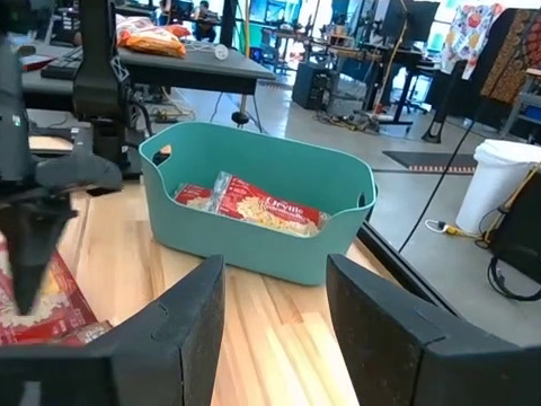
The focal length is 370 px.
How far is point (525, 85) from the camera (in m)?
4.000
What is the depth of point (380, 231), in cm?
221.3
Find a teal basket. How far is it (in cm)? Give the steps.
Location: (259, 254)
Edge pixels: (143, 176), (360, 226)
Size in pixels = sqrt((360 - 143)**2 + (226 - 176)**2) = 223 px
Physical size ~ 24.1 cm
Depth = focal length * physical size / size in pixels = 370 * 24.1 / 223 = 40.0 cm
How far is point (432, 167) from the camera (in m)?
3.442
